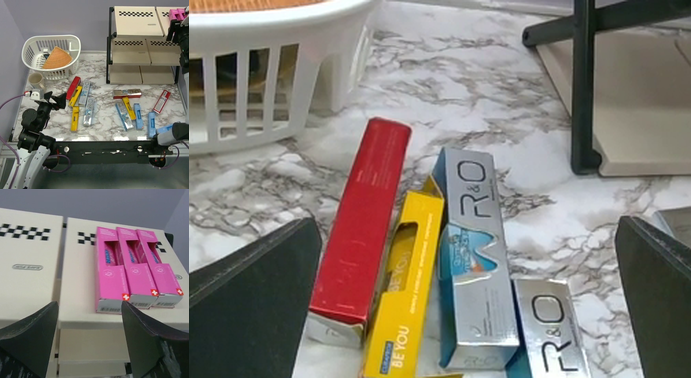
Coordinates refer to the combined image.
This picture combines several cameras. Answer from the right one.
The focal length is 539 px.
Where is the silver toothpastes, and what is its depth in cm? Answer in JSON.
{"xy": [473, 266], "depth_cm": 42.0}
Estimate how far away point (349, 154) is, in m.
0.50
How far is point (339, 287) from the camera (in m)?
0.36
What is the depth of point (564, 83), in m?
0.66
